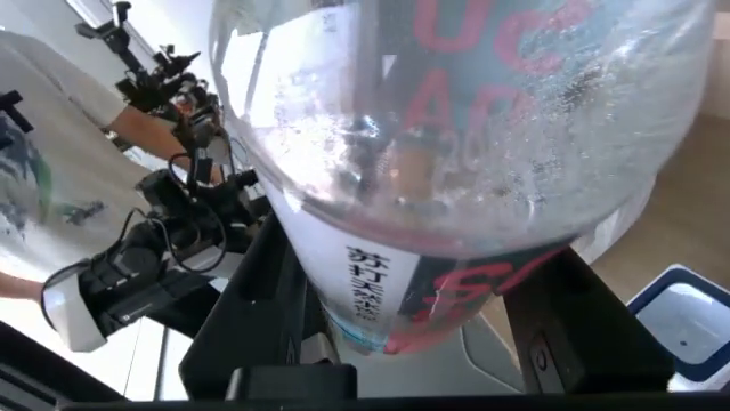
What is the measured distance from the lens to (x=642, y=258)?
0.512 meters

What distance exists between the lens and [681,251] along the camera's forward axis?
49.5cm

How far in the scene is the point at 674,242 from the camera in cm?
50.7

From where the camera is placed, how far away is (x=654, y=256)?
508 millimetres

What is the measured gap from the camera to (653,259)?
50.5 cm

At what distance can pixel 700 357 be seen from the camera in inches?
14.16

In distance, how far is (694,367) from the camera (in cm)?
35.8
